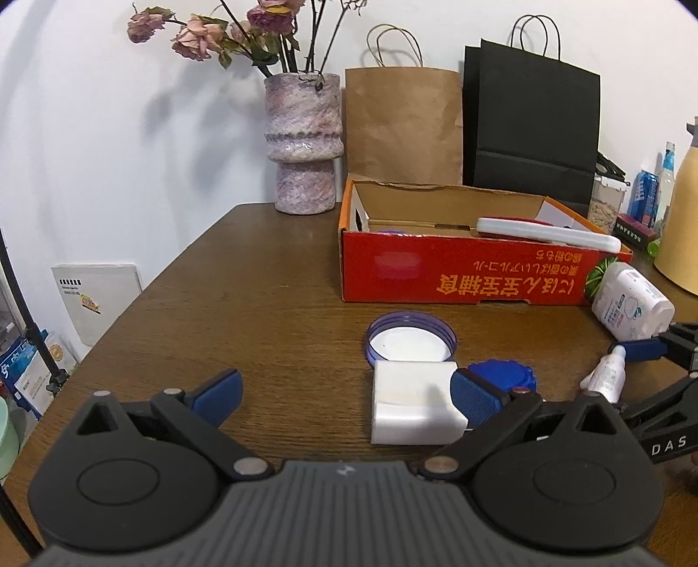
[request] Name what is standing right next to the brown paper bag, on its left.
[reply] A stone-like vase of flowers.
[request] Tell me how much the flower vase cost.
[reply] Can't tell from the photo.
[request] Depth-wise, the spot at pixel x=372, y=374 or the spot at pixel x=507, y=264: which comes first?
[reply] The spot at pixel x=372, y=374
[request] I need the depth offset of the spot at pixel x=428, y=147 relative to the spot at pixel x=273, y=438, please.
[reply] 32.1 centimetres
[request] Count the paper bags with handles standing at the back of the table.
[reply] There are two paper bags.
[request] The white charger block at x=415, y=405 nearer to the lens than the round purple lid at x=410, y=338?
[reply] Yes
